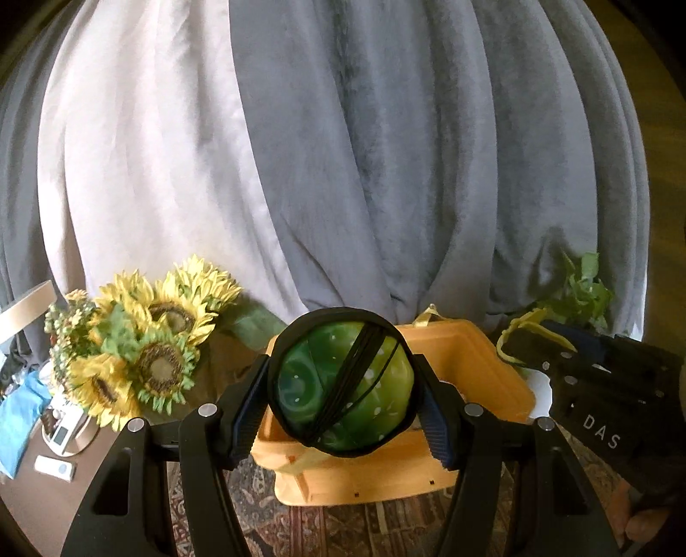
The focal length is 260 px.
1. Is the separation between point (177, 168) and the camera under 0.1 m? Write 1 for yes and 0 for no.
0
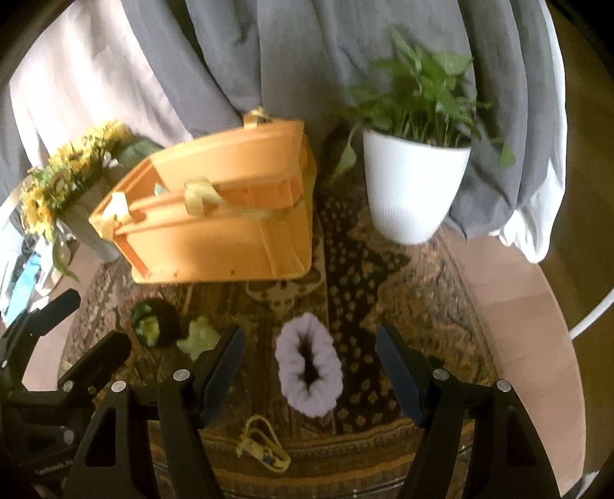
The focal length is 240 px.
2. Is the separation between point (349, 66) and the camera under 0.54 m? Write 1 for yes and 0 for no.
1
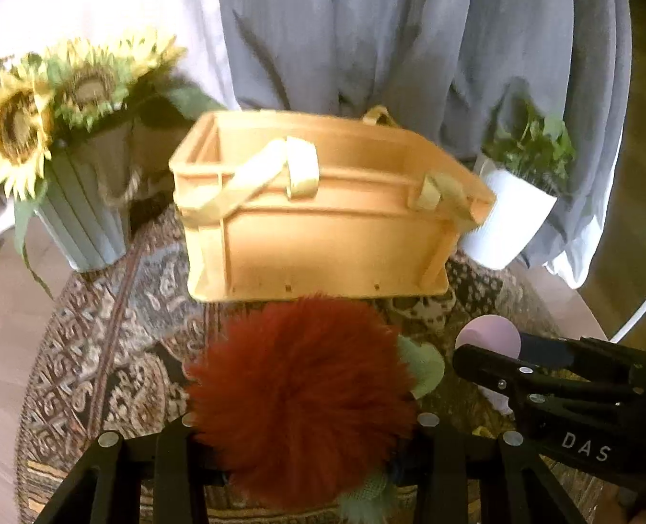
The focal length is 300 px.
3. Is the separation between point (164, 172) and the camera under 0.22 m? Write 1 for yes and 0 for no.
0
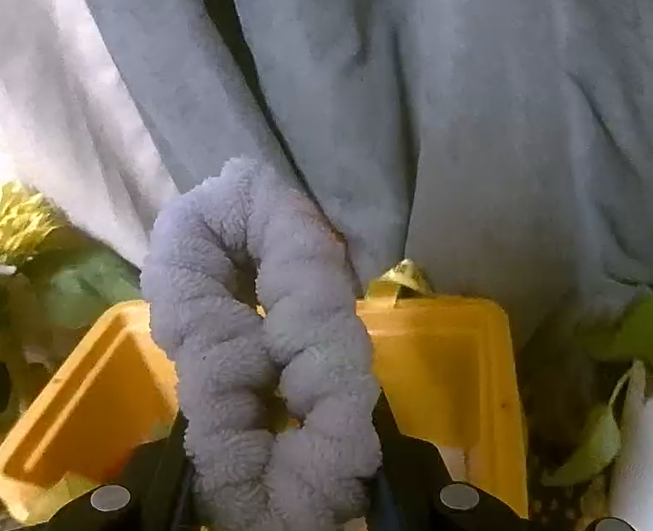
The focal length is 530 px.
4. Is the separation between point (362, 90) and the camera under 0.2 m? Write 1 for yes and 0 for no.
0
